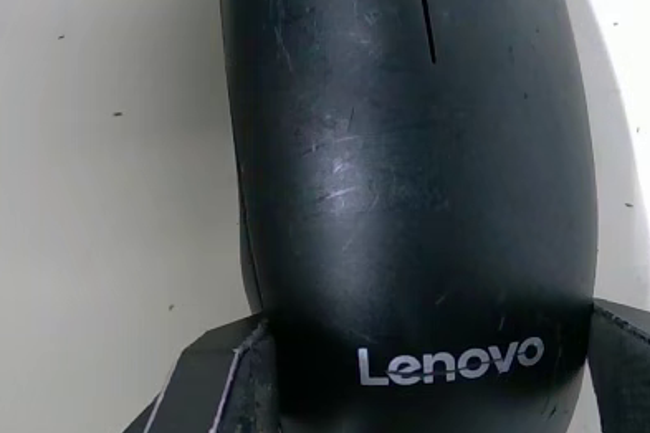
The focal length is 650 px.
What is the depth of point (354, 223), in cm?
8.6
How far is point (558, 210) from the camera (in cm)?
9.3
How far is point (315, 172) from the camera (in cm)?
8.9
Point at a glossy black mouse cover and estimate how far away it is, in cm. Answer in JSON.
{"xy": [411, 129], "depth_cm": 8.8}
